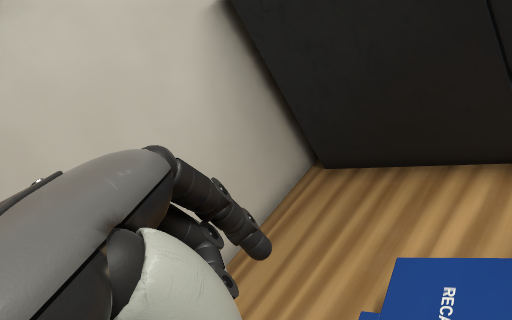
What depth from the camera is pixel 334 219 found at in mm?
625

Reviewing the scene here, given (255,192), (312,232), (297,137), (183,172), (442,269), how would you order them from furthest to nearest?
(297,137) > (255,192) > (312,232) > (442,269) > (183,172)

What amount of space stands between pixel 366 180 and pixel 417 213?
143 mm

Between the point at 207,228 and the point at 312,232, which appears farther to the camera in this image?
the point at 312,232

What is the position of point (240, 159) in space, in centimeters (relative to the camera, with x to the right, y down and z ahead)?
(-2.9, -0.1, 71.2)

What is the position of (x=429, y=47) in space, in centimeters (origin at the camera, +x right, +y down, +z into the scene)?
(22.2, -14.4, 49.1)

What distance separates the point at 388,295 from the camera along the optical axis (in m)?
0.375

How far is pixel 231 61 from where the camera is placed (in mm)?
708

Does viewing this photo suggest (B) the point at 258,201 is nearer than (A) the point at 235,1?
No

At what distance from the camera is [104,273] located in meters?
0.067

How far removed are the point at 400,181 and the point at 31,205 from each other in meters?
0.613

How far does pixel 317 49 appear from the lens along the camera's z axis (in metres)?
0.602

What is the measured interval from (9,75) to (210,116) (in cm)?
30.1

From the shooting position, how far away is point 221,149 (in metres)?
0.686

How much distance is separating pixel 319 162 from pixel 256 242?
66.8 cm

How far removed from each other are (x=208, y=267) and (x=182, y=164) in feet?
0.162

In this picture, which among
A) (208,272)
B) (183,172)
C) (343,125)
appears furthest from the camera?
(343,125)

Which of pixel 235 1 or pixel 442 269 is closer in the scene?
pixel 442 269

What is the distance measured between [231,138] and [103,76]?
0.241m

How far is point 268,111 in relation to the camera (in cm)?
76.0

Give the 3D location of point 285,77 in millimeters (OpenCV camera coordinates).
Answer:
(53, -147, 685)

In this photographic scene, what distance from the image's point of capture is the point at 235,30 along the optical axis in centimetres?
71.7

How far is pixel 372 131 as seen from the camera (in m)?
0.638
